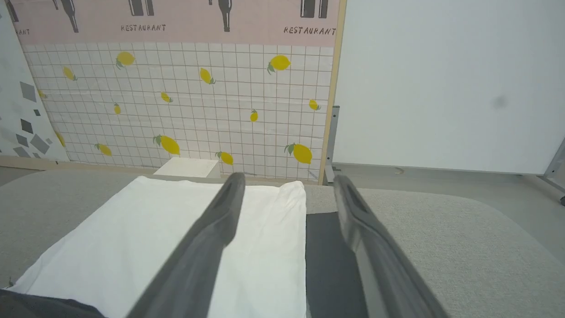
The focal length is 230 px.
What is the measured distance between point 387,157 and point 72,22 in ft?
4.736

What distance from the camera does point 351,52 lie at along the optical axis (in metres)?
0.915

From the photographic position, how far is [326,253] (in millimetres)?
299

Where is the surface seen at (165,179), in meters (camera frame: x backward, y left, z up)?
(-0.483, 0.252, -0.045)

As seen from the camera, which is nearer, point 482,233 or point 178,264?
point 178,264

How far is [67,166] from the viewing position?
1132 mm

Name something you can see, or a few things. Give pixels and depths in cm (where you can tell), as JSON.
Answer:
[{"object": "pink band", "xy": [180, 13]}, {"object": "lemon-patterned wall panel", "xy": [194, 109], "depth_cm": 92.1}]

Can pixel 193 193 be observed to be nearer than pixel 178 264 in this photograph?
No

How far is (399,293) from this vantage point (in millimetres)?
57

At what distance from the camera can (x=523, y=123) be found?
0.970 m

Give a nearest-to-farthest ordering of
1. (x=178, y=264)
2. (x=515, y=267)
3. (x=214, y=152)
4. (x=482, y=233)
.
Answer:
(x=178, y=264) → (x=515, y=267) → (x=482, y=233) → (x=214, y=152)

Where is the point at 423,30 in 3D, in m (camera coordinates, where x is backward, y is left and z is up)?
(-0.853, -0.544, 0.496)

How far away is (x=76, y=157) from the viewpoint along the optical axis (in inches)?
43.29

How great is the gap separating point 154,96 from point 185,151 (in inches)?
10.23

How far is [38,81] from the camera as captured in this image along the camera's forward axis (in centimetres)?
92.0

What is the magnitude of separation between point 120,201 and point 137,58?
69.9 cm

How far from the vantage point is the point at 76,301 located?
0.228 m

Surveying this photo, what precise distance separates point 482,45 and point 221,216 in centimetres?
121.3
